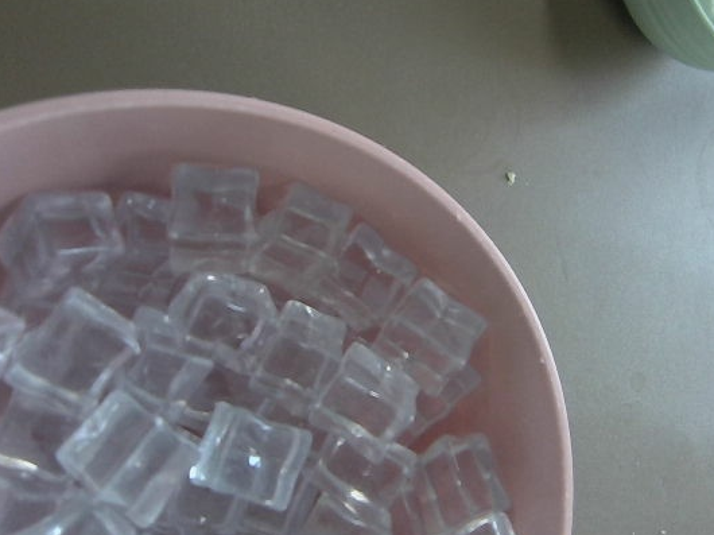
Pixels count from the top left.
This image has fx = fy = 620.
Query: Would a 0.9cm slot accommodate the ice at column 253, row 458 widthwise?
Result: Nope.
